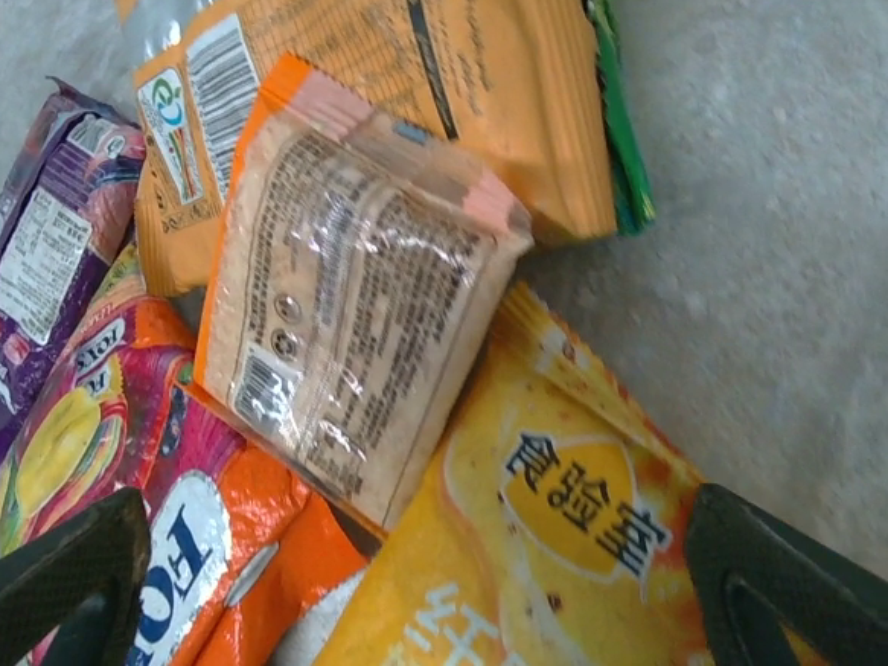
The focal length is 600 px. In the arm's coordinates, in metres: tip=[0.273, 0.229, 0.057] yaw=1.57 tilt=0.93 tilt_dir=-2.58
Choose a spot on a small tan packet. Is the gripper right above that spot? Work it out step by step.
Small tan packet: pixel (372, 246)
Spot straight below the gripper: (497, 512)
Error right in the image ≈ -0.012 m
Error up in the image ≈ 0.049 m
Image right, in the arm's axes = (cos(yaw), sin(yaw)) = (cos(1.57), sin(1.57)) = (0.001, 1.000)
Image up, in the arm's axes = (-sin(yaw), cos(yaw)) = (-1.000, 0.001)
Move = error right × image right + error up × image up = -0.012 × (0.001, 1.000) + 0.049 × (-1.000, 0.001) = (-0.049, -0.012) m
Target = tip + move = (0.273, 0.229) + (-0.049, -0.012) = (0.224, 0.217) m
Distance to move = √((-0.049)² + (-0.012)²) = 0.050 m
Lined up (within 0.02 m)? 0.050 ≥ 0.02, so no
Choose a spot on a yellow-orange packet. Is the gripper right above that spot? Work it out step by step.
Yellow-orange packet: pixel (463, 32)
Spot straight below the gripper: (497, 512)
Error right in the image ≈ 0.014 m, after correcting for the viewing angle (in raw pixels, the point is left of the landing spot)
Error up in the image ≈ 0.082 m
Image right, in the arm's axes = (cos(yaw), sin(yaw)) = (cos(1.57), sin(1.57)) = (0.001, 1.000)
Image up, in the arm's axes = (-sin(yaw), cos(yaw)) = (-1.000, 0.001)
Move = error right × image right + error up × image up = 0.014 × (0.001, 1.000) + 0.082 × (-1.000, 0.001) = (-0.082, 0.014) m
Target = tip + move = (0.273, 0.229) + (-0.082, 0.014) = (0.191, 0.243) m
Distance to move = √((-0.082)² + 0.014²) = 0.083 m
Lined up (within 0.02 m)? 0.083 ≥ 0.02, so no
